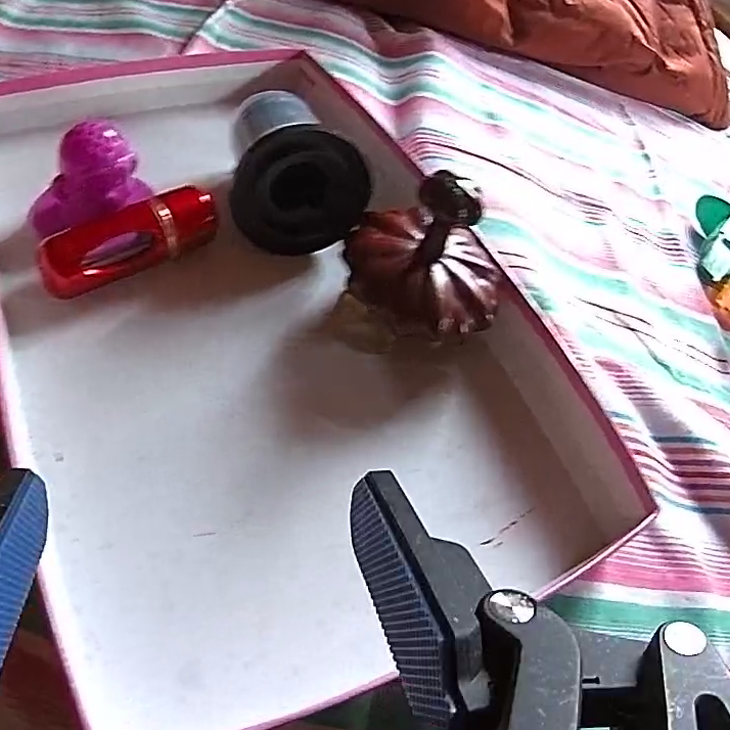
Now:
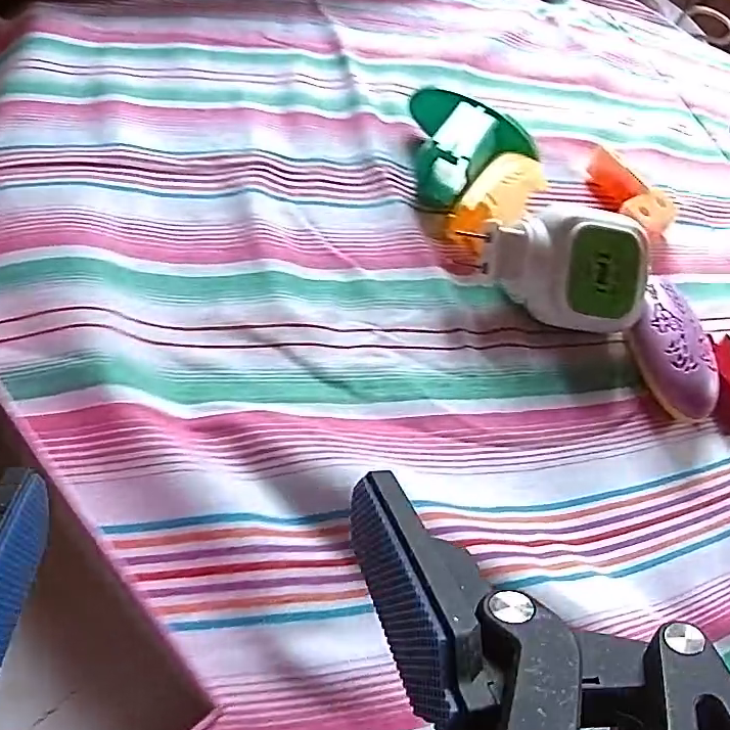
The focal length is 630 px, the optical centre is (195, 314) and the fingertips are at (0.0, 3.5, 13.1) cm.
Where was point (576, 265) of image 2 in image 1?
out of view
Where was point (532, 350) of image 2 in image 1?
out of view
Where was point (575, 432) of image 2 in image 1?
out of view
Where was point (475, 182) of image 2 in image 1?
out of view
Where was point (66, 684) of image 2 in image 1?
[522, 506]
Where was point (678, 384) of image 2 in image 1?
out of view
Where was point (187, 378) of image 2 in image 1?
[584, 328]
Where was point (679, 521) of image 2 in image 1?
out of view
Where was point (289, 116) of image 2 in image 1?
[618, 184]
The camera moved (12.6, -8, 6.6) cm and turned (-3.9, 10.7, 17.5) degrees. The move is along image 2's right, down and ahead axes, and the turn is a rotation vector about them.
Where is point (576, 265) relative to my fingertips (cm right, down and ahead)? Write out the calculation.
Same point in image 1: out of view, so can't triangulate
Depth ≈ 21.3 cm
Right of the camera ≈ 14.8 cm
Down from the camera ≈ -1.9 cm
From the fingertips = (right, down, depth) − fingertips = (14.8, -1.9, 21.3) − (0.0, 3.5, 13.1) = (14.8, -5.4, 8.2) cm
Would the fingertips close on that exact spot? no
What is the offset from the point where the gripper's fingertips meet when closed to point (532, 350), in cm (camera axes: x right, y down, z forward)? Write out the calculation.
Same point in image 1: out of view, so can't triangulate
Depth ≈ 23.1 cm
Right of the camera ≈ 13.7 cm
Down from the camera ≈ 1.5 cm
From the fingertips = (right, down, depth) − fingertips = (13.7, 1.5, 23.1) − (0.0, 3.5, 13.1) = (13.7, -2.0, 10.0) cm
Would the fingertips close on that exact spot? no
